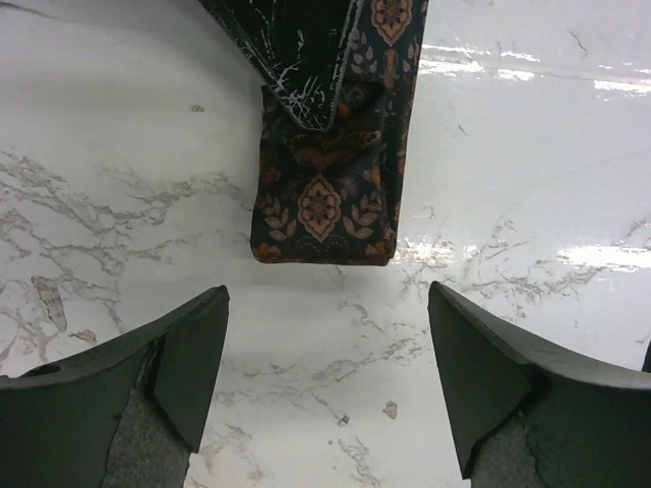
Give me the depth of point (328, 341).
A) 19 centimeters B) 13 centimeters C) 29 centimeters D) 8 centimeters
A) 19 centimeters
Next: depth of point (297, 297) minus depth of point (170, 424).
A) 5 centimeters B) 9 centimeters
B) 9 centimeters
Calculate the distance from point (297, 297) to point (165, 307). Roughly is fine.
6 centimeters
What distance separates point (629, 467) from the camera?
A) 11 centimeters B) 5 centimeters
B) 5 centimeters
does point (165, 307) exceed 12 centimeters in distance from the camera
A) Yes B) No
A) Yes
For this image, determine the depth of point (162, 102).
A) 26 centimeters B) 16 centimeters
B) 16 centimeters
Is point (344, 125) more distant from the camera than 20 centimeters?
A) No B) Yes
A) No
